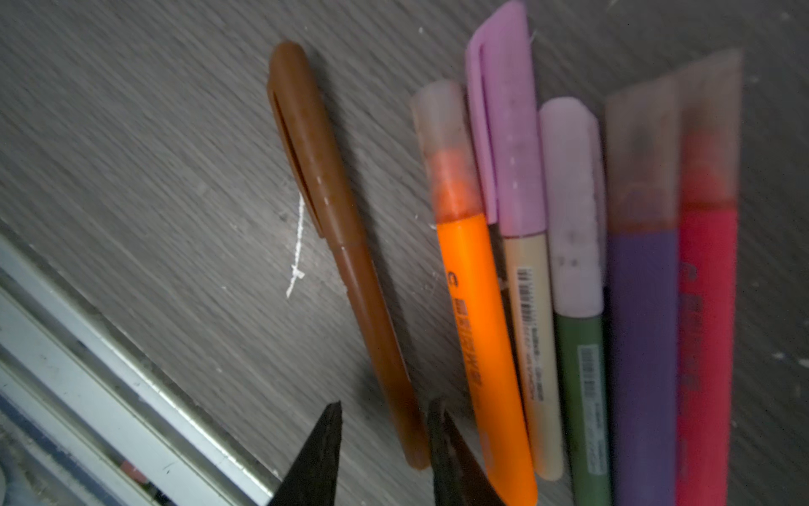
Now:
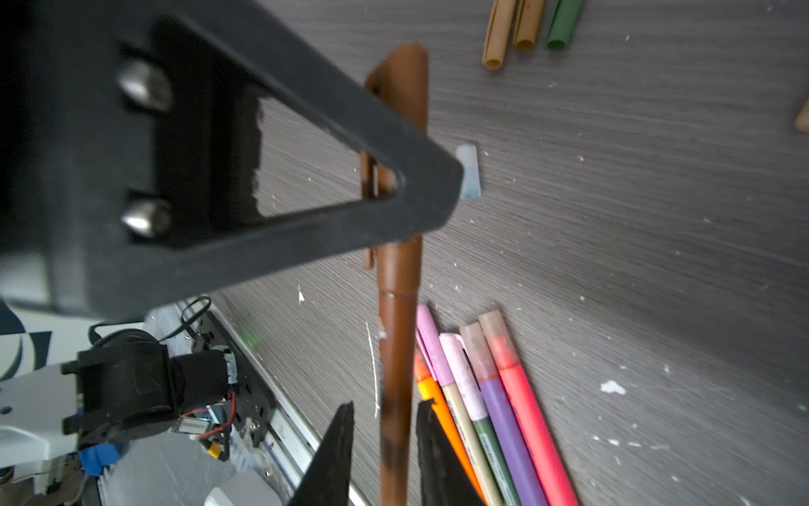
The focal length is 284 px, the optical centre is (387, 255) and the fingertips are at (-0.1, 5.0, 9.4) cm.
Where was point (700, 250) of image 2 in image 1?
out of view
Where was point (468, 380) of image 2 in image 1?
[590, 227]
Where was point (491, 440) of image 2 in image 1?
[600, 358]
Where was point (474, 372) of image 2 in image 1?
[610, 211]
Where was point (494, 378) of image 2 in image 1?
[663, 226]
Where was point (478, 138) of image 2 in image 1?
out of view
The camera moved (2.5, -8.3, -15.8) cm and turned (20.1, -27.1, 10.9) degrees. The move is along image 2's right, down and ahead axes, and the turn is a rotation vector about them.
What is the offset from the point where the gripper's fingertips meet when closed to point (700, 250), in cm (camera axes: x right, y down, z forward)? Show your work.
Same point in image 1: out of view, so can't triangulate
Depth ≈ 14.9 cm
Right of the camera = (x − centre x) × depth ÷ focal length = (700 − 387) × 14.9 ÷ 284 = 16.4 cm
Down from the camera = (y − centre y) × depth ÷ focal length = (250 − 255) × 14.9 ÷ 284 = -0.3 cm
Offset = (right, down, depth) − fingertips = (16.4, -0.3, 14.9) − (-0.1, 5.0, 9.4) = (16.5, -5.3, 5.5) cm
Between the fingers? no
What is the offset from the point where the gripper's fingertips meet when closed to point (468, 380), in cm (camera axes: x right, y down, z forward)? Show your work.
Same point in image 1: (590, 227)
Lens distortion: small
Without the rotation = (590, 227) rotated by (-20.1, 27.1, -10.9) degrees = (926, 260)
Shift in x = 926 − 468 = 458 px
Pixels from centre = 926 − 387 = 539 px
Depth = (focal length × move right − pixels from centre × move ahead) ÷ shift = (284 × 2.5 − 539 × (-15.8)) ÷ 458 = (710 − (-8516.2)) ÷ 458 = 9226.2 ÷ 458 = 20.1 cm
Right of the camera ≈ 5.8 cm
Down from the camera ≈ 8.4 cm
Offset = (right, down, depth) − fingertips = (5.8, 8.4, 20.1) − (-0.1, 5.0, 9.4) = (5.9, 3.4, 10.7) cm
Between the fingers? no
